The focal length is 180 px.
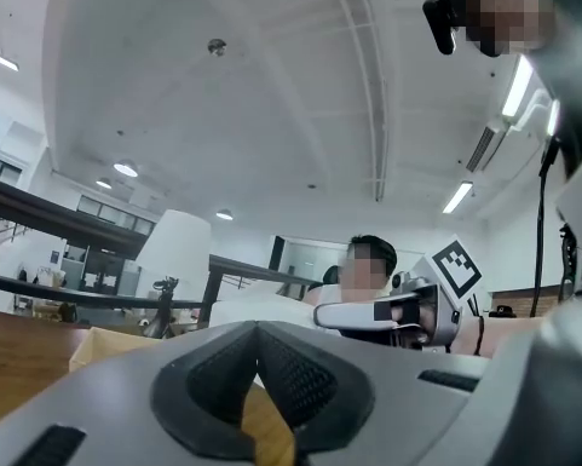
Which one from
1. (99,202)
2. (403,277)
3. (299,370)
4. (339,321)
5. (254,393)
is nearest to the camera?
(299,370)

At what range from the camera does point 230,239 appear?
5.503m

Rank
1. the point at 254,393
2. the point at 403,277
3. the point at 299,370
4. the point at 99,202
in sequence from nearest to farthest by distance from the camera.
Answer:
1. the point at 299,370
2. the point at 403,277
3. the point at 254,393
4. the point at 99,202

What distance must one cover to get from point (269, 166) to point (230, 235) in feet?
8.645

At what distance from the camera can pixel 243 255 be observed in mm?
5303

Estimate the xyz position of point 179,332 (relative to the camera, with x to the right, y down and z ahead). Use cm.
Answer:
(-33.2, 31.2, 45.5)

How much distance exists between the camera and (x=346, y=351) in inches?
2.71

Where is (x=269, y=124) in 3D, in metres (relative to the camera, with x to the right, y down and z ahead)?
(-0.323, -1.876, 2.860)

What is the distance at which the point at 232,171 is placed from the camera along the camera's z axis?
4.301 meters

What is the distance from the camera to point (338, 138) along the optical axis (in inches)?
117.01

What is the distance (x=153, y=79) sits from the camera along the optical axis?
6.016 ft

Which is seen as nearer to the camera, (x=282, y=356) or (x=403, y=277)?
(x=282, y=356)

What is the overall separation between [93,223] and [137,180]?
614.5 cm

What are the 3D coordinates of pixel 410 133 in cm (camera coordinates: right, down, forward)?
(186.5, -147.7, 242.6)

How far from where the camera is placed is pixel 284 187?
4.697m

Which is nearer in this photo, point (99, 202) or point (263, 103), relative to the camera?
point (263, 103)

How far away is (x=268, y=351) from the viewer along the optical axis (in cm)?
9.2

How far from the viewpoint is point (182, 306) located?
2.035ft

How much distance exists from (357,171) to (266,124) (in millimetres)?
2040

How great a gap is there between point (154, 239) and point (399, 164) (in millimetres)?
3841

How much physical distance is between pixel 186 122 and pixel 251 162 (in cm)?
161.0

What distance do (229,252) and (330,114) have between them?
15.002 ft
